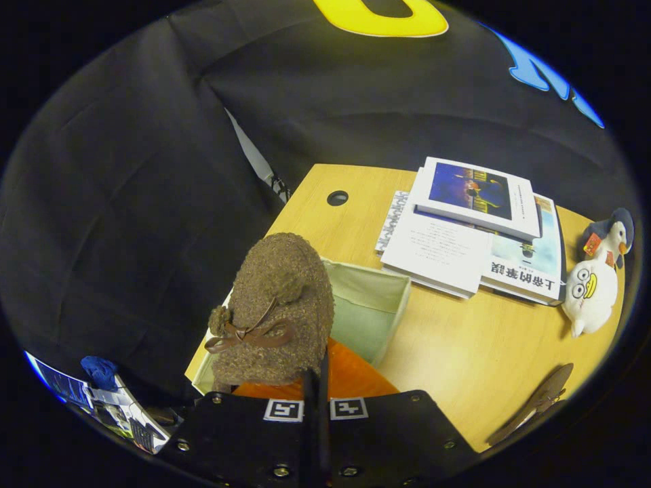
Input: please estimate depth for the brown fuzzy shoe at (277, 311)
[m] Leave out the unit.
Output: 0.113
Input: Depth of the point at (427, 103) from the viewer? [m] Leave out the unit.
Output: 0.393
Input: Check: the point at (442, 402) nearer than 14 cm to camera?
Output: no
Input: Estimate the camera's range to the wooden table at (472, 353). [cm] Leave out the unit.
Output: 26.8
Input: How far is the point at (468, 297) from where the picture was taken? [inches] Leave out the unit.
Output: 11.6
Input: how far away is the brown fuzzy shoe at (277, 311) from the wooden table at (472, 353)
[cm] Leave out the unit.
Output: 35.8
